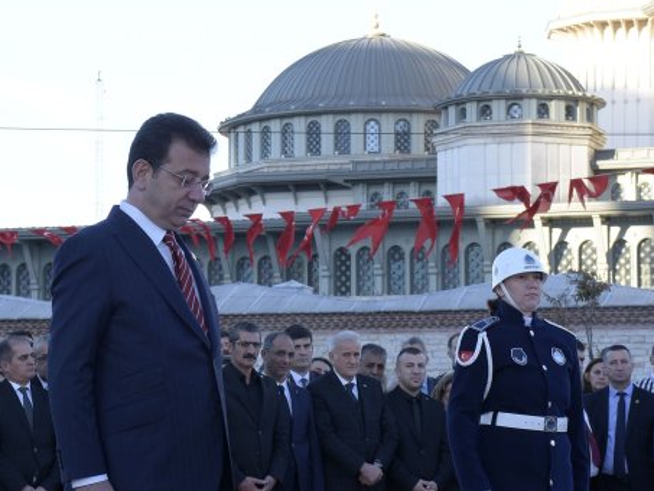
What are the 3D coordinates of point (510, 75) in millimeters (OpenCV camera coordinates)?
(5766, -5353, 61218)

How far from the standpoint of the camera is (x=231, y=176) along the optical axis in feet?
236

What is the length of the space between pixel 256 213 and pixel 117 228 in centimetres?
6140

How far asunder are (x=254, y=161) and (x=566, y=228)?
19.7 meters

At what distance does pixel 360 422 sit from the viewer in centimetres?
1377

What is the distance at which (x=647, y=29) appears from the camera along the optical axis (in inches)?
2734

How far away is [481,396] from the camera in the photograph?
8.72m

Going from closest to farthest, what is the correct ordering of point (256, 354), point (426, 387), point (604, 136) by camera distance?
point (256, 354), point (426, 387), point (604, 136)

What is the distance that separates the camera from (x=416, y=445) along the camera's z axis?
14.0 metres

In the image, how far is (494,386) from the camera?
343 inches

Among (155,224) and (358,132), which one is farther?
(358,132)

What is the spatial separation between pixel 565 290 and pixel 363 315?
5290 millimetres

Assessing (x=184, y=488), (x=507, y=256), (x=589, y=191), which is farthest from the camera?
(x=589, y=191)

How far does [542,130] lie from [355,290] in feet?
25.2

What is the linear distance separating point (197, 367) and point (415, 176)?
62.2m

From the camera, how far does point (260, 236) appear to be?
205 feet

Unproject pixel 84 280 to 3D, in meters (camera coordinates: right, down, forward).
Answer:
(-0.78, 0.11, 6.16)

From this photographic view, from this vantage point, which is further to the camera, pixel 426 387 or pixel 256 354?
pixel 426 387

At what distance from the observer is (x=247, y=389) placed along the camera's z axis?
13116 millimetres

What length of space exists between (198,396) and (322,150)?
66.7 m

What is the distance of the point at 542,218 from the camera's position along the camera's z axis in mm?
57612

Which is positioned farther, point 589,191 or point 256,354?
point 589,191

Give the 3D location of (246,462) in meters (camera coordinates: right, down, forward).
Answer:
(-0.55, 1.47, 13.09)
